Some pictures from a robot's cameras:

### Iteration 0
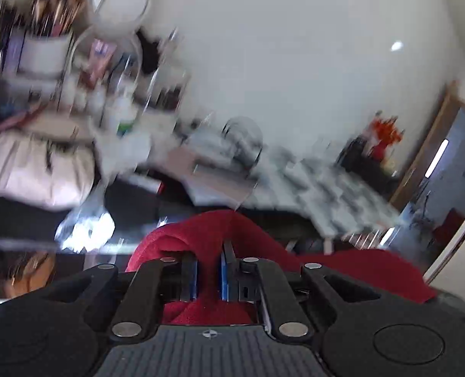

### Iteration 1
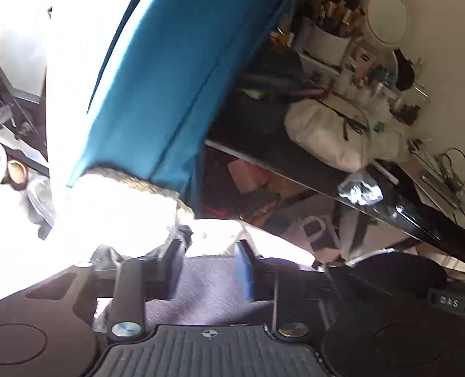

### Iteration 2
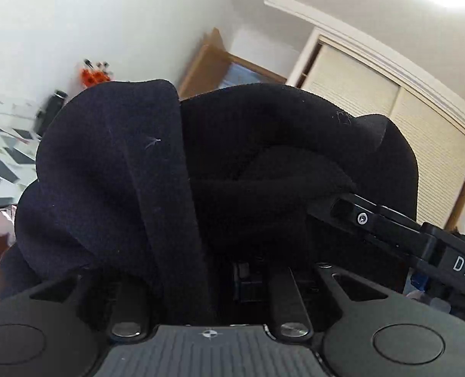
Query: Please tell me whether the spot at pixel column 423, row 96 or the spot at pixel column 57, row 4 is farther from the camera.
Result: The spot at pixel column 423, row 96
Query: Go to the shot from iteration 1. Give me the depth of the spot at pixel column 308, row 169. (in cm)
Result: Approx. 57.5 centimeters
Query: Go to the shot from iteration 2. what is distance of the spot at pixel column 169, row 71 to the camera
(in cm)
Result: Approx. 194.5 centimeters
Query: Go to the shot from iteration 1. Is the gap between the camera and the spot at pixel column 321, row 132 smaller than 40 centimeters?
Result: No
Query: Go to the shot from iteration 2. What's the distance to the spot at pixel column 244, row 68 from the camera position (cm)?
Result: Approx. 291.0 centimeters
